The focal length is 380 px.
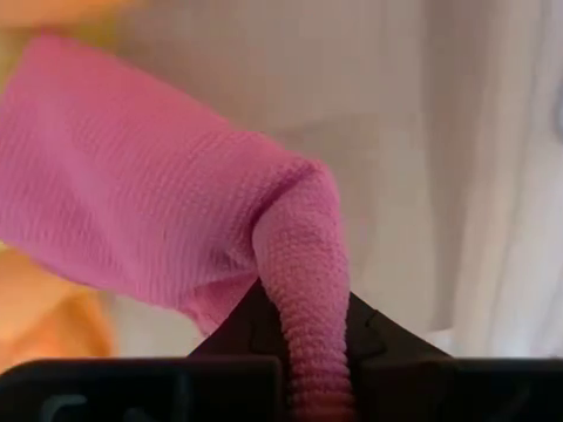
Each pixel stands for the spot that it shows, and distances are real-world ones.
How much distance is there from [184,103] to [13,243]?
63 millimetres

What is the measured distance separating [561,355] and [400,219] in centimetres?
18.9

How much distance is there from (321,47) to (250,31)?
0.095 ft

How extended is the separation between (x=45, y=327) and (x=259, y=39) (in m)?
0.152

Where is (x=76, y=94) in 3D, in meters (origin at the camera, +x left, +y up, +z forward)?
(0.057, 0.032, 0.101)

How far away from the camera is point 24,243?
0.336 feet

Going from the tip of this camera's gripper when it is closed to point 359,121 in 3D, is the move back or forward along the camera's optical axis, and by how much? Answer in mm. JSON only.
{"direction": "forward", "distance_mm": 59}

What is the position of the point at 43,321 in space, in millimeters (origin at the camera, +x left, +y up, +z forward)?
(102, -48, 157)

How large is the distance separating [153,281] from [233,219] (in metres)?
0.030

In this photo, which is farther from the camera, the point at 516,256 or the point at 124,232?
the point at 516,256

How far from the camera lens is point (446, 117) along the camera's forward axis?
174mm

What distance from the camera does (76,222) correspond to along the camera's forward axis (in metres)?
0.100

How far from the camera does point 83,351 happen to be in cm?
17.4

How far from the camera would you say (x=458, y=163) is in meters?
0.187

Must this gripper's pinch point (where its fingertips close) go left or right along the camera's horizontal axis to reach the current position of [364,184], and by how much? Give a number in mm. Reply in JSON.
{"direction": "right", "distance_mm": 35}

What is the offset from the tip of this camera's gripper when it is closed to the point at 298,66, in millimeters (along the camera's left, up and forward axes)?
(-2, 78, 44)

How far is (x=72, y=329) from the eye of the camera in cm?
16.8

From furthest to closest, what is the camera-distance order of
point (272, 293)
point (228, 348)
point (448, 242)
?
point (448, 242) → point (272, 293) → point (228, 348)

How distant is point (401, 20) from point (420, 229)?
0.103 m

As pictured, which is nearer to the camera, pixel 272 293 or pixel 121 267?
pixel 272 293

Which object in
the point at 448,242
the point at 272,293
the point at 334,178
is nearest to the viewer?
the point at 272,293

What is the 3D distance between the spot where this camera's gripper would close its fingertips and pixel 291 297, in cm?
3.4

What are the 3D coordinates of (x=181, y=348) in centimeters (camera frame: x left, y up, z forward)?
(6.0, -8.2, 22.2)

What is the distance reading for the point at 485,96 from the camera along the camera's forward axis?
0.564ft

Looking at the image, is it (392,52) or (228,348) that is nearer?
(228,348)

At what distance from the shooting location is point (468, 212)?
0.203 meters

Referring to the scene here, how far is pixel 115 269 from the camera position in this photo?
0.337 feet
